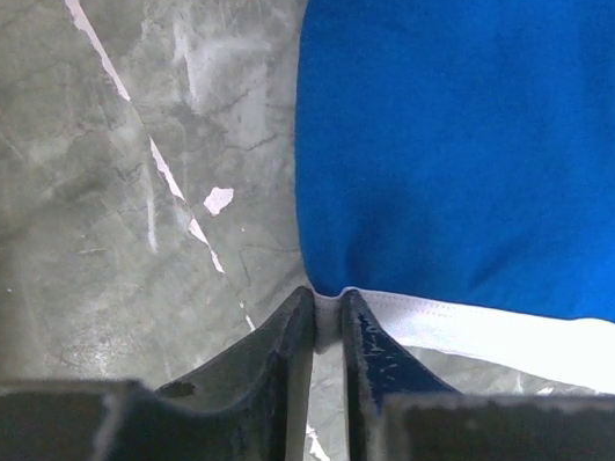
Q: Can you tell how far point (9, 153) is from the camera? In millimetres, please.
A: The depth is 129 mm.
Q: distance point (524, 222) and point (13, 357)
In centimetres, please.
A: That's roughly 16 cm.
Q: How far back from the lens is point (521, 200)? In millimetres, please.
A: It's 152 mm away.
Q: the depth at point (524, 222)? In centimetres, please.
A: Looks like 15 cm.
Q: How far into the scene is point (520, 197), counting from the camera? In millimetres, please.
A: Its depth is about 151 mm.
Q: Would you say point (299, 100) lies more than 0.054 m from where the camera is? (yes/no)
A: yes
